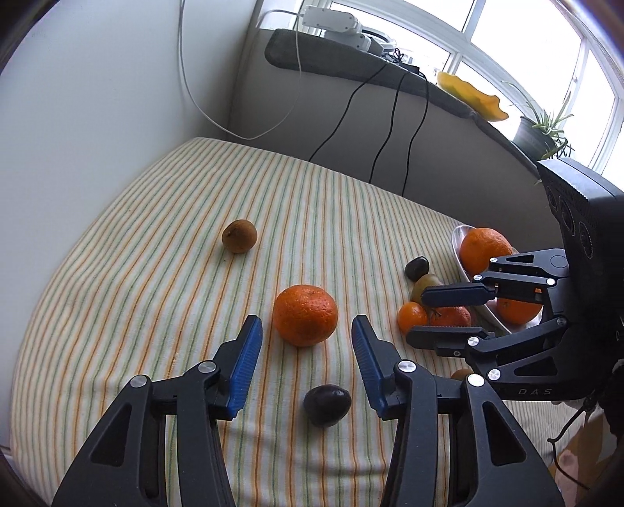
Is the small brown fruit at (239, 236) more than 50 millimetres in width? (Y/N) N
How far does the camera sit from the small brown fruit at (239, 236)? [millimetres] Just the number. 172
